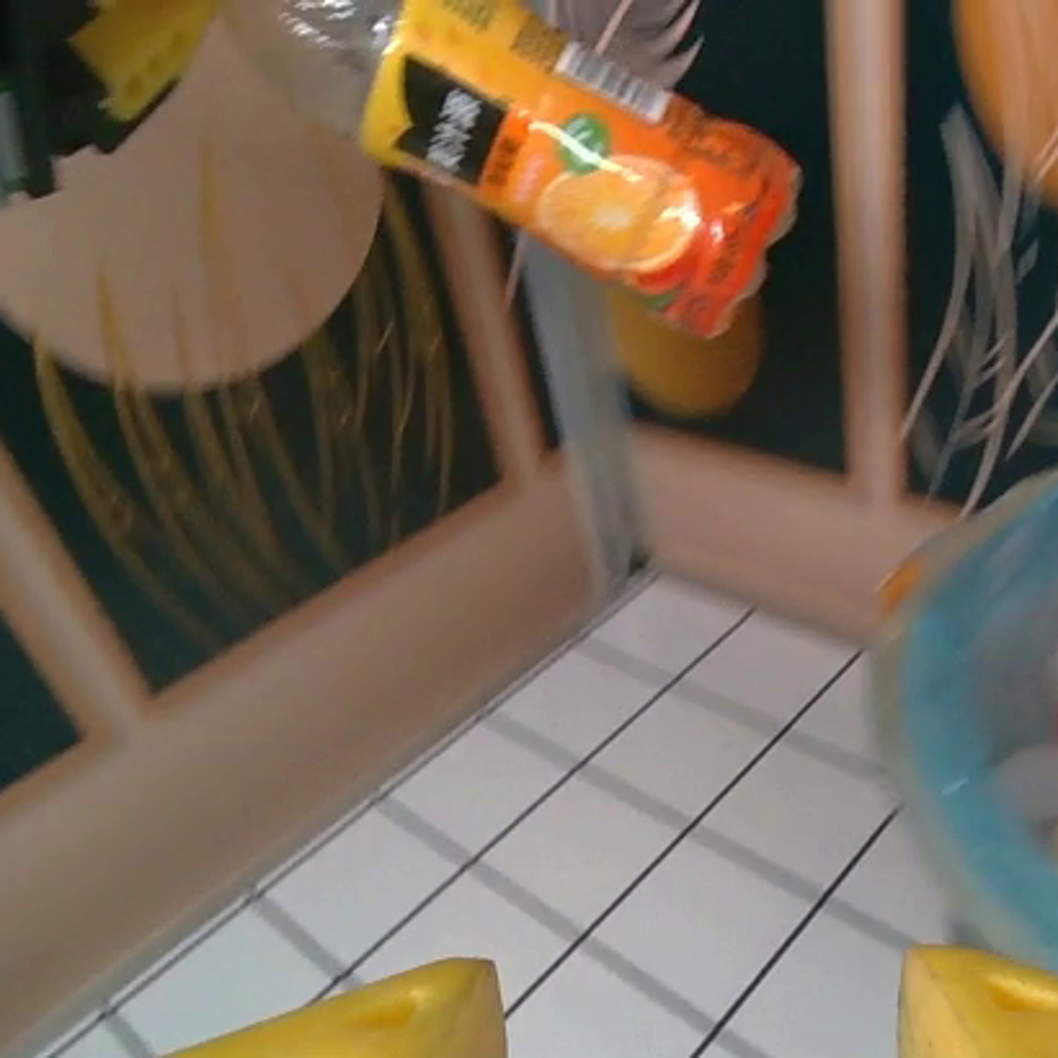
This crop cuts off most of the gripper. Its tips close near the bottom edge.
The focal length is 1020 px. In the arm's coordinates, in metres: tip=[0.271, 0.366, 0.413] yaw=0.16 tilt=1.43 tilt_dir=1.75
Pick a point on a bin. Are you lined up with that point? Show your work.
Bin: at (945, 775)
Where the gripper would land, going straight down: below the image
Error right in the image ≈ 0.054 m
Error up in the image ≈ 0.143 m
Image right, in the arm's axes = (cos(yaw), sin(yaw)) = (cos(0.16), sin(0.16)) = (0.987, 0.159)
Image up, in the arm's axes = (-sin(yaw), cos(yaw)) = (-0.159, 0.987)
Move = error right × image right + error up × image up = 0.054 × (0.987, 0.159) + 0.143 × (-0.159, 0.987) = (0.031, 0.150) m
New position = tip + move = (0.271, 0.366) + (0.031, 0.150) = (0.302, 0.516) m
Length of the move = √(0.031² + 0.150²) = 0.153 m
Lined up (within 0.02 m)? 0.153 ≥ 0.02, so no
